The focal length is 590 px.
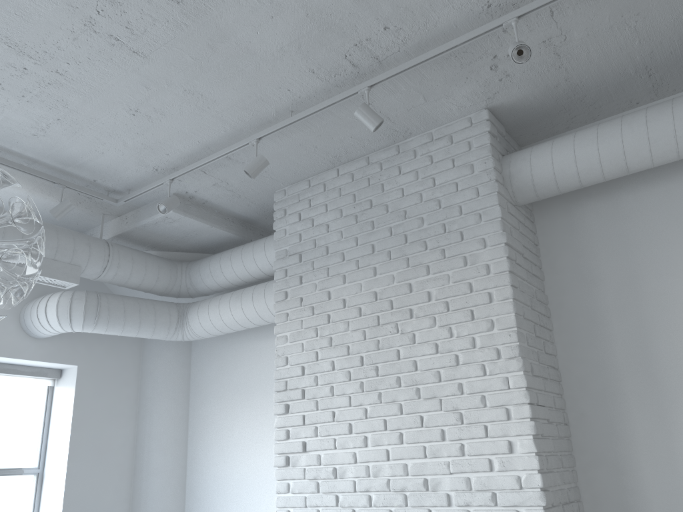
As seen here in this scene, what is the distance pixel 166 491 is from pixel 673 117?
14.7ft

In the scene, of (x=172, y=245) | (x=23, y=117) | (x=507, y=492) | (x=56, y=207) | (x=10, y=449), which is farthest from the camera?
(x=10, y=449)

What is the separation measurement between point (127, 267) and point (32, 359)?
996 mm

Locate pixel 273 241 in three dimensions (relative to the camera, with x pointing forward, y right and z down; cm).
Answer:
(436, -50, -11)

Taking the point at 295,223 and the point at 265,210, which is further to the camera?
the point at 265,210

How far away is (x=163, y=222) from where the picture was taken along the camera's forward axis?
4433 mm

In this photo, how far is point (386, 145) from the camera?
149 inches

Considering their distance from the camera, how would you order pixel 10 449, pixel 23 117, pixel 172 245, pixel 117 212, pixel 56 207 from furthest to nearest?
pixel 10 449, pixel 172 245, pixel 117 212, pixel 56 207, pixel 23 117

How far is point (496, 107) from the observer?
3430 mm

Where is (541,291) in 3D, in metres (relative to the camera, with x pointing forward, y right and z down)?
(3.51, 1.19, 0.21)

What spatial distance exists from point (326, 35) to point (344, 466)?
2.34 metres

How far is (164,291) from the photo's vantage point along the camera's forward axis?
4801mm

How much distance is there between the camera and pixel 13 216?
1685 millimetres

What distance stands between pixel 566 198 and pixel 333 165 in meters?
1.51

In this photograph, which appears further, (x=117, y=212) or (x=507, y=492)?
(x=117, y=212)

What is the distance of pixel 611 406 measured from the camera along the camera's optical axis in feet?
10.4

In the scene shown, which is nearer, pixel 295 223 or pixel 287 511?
pixel 287 511

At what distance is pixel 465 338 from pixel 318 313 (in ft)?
3.39

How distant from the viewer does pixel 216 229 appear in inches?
181

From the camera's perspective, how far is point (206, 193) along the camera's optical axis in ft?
14.2

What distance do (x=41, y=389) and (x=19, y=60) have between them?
86.2 feet

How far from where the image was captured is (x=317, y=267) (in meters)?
3.88

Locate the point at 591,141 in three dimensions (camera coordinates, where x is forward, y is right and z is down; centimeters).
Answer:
(311, 132, -60)
